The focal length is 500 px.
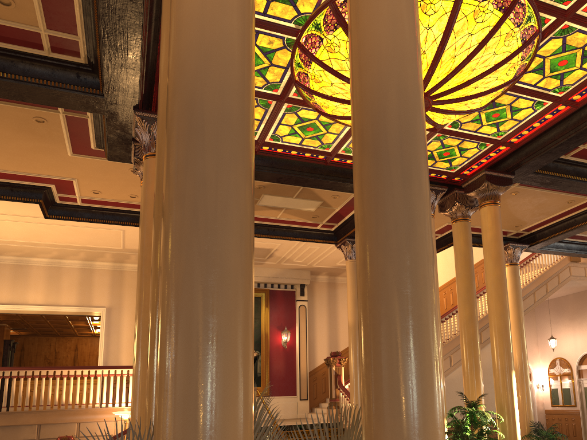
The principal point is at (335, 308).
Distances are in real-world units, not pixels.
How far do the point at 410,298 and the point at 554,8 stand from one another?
5.06 meters

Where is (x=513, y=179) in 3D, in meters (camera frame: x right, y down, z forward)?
(3.25, -2.35, 9.04)

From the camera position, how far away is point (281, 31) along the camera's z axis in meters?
5.53

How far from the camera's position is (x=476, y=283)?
19.9 meters

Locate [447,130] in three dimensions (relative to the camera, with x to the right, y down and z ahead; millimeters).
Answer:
(1757, -2796, 7807)

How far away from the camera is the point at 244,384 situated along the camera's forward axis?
1.77 meters

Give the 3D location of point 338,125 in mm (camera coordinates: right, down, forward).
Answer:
(48, -2783, 7575)

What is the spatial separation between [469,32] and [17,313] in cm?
1401

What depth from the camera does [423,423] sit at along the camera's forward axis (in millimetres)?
1974

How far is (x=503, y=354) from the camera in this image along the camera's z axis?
8261mm

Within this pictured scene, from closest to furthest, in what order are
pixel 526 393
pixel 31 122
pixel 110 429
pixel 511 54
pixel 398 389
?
1. pixel 398 389
2. pixel 511 54
3. pixel 31 122
4. pixel 110 429
5. pixel 526 393

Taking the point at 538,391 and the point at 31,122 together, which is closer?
the point at 31,122

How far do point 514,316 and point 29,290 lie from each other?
13.2 metres

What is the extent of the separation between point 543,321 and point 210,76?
67.7ft

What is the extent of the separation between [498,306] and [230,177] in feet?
24.0

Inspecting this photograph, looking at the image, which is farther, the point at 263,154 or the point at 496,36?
the point at 263,154

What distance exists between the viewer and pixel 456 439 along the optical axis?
7707 millimetres

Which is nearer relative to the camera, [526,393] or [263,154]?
[263,154]

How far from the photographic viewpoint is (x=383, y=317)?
2059mm

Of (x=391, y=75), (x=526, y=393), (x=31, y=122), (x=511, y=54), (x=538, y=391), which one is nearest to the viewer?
(x=391, y=75)

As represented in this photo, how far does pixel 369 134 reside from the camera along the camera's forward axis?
2.22 meters

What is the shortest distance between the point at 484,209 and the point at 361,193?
23.4 ft

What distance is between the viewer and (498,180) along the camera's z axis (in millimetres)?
8693
